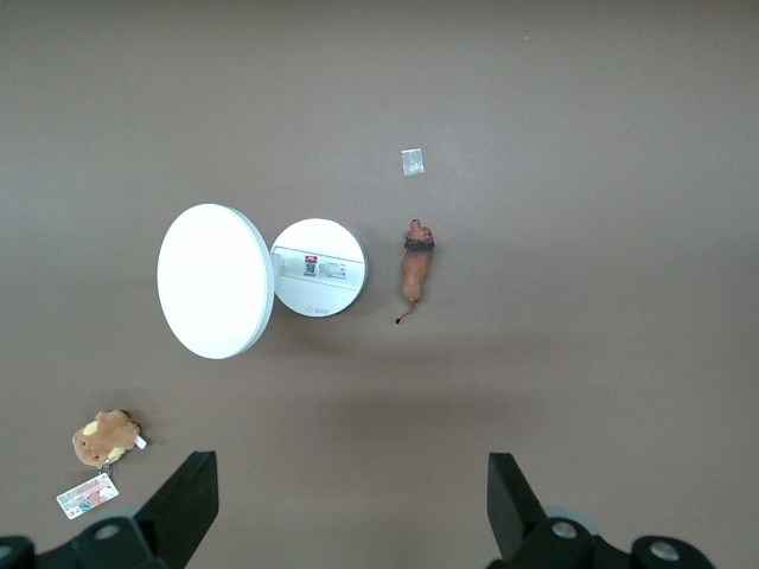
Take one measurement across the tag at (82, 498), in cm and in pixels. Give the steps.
Physical size ≈ 7.9 cm
Opposite edges: (63, 508), (113, 483)
Size in pixels = √((113 - 63)² + (508 - 483)²) = 56 px
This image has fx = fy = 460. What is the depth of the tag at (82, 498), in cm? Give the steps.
Distance = focal length × physical size / size in pixels = 460 × 7.9 / 56 = 64.9 cm
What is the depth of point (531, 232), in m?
0.554
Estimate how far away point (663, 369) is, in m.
0.558
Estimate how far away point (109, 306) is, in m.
0.604
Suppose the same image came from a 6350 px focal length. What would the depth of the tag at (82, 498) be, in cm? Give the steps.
Distance = focal length × physical size / size in pixels = 6350 × 7.9 / 56 = 895.8 cm
